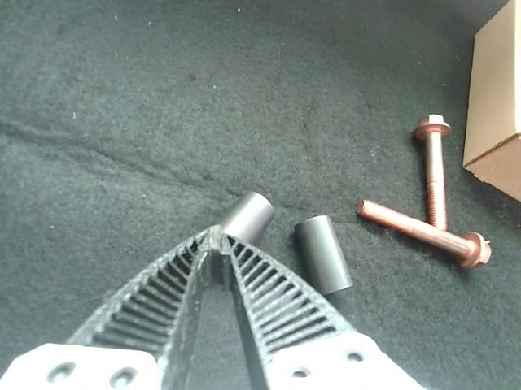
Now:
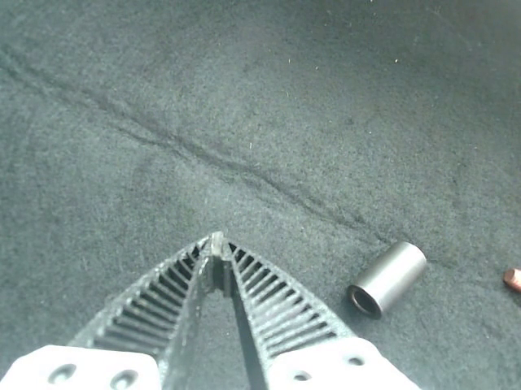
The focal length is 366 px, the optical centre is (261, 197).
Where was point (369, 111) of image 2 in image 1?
[212, 65]
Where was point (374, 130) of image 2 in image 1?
[219, 84]
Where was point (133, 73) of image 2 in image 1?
out of view
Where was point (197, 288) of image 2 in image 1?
on the gripper
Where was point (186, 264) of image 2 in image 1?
on the gripper
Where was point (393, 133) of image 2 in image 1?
[239, 85]
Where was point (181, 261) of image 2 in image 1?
on the gripper
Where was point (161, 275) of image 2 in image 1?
on the gripper
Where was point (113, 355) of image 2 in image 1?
on the gripper
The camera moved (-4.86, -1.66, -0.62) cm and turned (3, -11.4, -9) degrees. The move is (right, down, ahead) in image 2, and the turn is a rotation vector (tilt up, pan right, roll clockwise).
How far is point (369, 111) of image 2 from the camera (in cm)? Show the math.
Match in image 1: (212, 65)
Lens distortion: small
Corrected for the turn = (212, 65) rotated by (-3, 11.4, 9) degrees = (304, 86)
Shift in x = 304 - 369 = -65 px
Pixels from centre = 304 - 261 = 43 px
Depth = (focal length * move right - pixels from centre * move ahead) / shift = (366 * (-4.86) - 43 * (-0.62)) / (-65) = (-1778.76 - (-26.66)) / (-65) = -1752.1 / (-65) = 27.0 cm
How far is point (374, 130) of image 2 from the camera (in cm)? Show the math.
Match in image 1: (219, 84)
Lens distortion: small
Corrected for the turn = (219, 84) rotated by (-3, 11.4, 9) degrees = (308, 105)
Shift in x = 308 - 374 = -66 px
Pixels from centre = 308 - 261 = 47 px
Depth = (focal length * move right - pixels from centre * move ahead) / shift = (366 * (-4.86) - 47 * (-0.62)) / (-66) = (-1778.76 - (-29.14)) / (-66) = -1749.62 / (-66) = 26.5 cm
